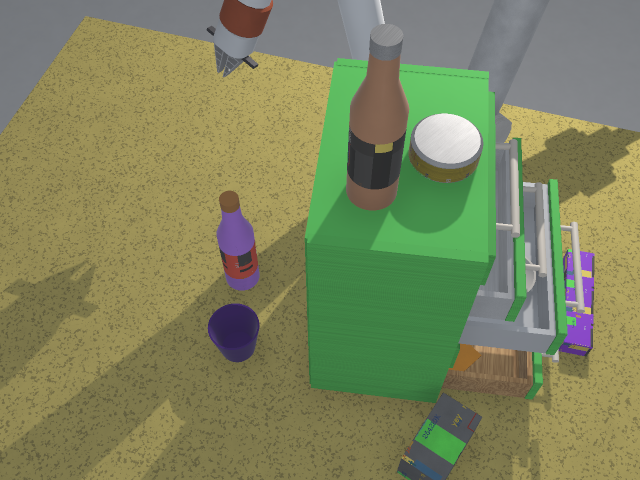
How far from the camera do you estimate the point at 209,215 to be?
1.35 meters

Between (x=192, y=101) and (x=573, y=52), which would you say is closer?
(x=192, y=101)

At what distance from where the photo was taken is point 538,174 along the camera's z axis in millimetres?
1401

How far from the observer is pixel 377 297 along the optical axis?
88.3 cm

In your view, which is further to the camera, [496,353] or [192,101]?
[192,101]

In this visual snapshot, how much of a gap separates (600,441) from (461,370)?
235 mm

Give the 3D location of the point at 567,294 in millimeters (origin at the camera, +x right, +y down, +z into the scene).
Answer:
(419, 92, 1214)

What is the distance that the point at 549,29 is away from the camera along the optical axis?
2.79 metres

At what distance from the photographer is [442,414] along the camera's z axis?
1.06m

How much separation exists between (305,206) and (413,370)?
1.418 ft

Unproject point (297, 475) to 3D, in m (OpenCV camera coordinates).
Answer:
(-0.034, 0.356, 1.084)

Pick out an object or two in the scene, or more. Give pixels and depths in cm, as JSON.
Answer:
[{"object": "box", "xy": [439, 441], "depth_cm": 103.8}, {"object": "bottle", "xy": [237, 244], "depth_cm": 114.0}]

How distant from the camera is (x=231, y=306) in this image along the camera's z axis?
1161 mm

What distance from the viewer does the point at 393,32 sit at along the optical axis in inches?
25.57

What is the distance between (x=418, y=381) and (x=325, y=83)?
0.73m

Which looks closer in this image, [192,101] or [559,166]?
[559,166]

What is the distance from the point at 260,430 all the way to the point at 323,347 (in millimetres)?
200

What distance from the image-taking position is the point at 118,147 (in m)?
1.44
